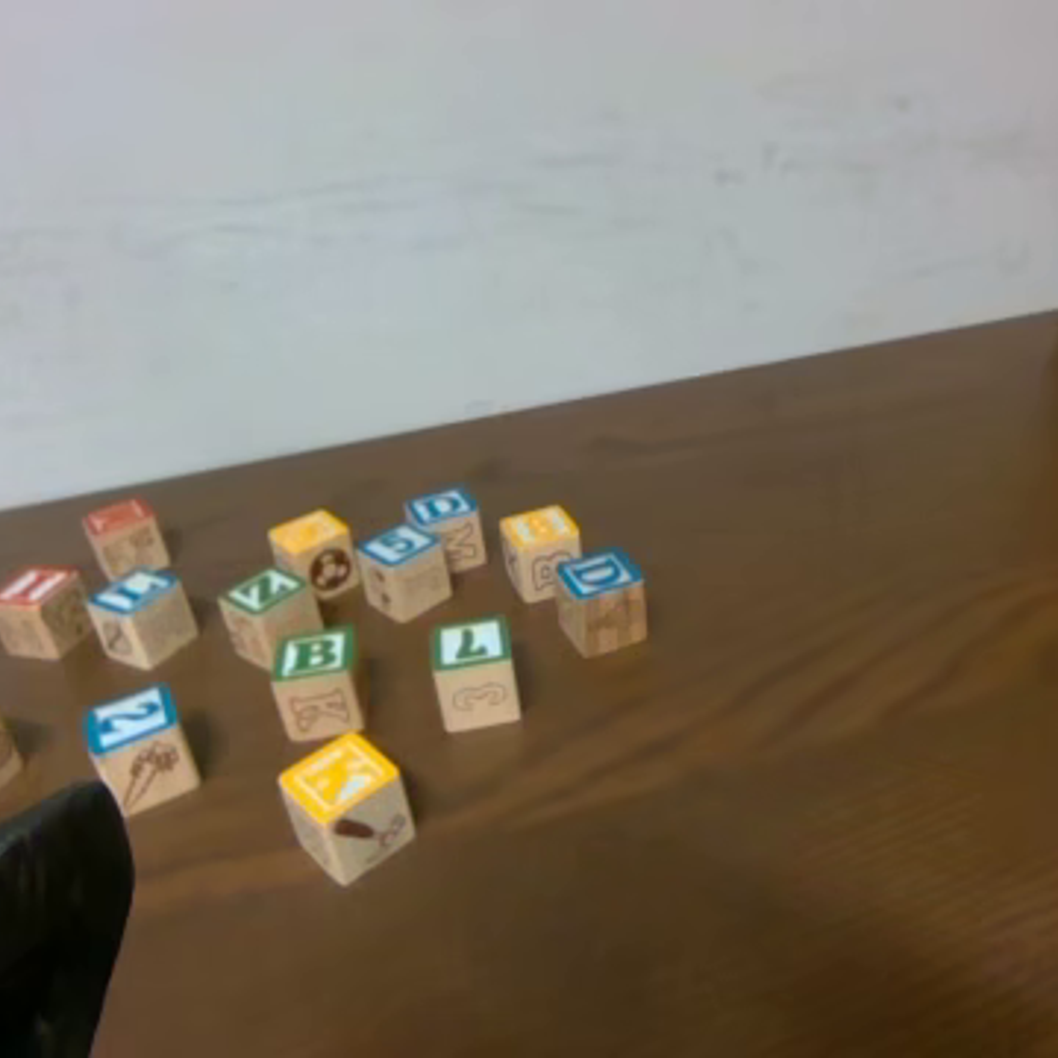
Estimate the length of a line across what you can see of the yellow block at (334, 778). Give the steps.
Real size ≈ 2.9 cm
Edges: (297, 802), (376, 752)
Apparent size = sqrt((376 - 297)^2 + (802 - 752)^2) = 93 px
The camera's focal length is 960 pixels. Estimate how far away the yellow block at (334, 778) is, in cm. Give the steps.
Distance from the camera = focal length * real size / apparent size = 960 * 2.9 / 93 = 29.9 cm
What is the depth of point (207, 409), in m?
0.58
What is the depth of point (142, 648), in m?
0.41
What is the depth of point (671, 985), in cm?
26.7
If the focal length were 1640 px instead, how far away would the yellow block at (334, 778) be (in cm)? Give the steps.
Distance from the camera = focal length * real size / apparent size = 1640 * 2.9 / 93 = 51.1 cm
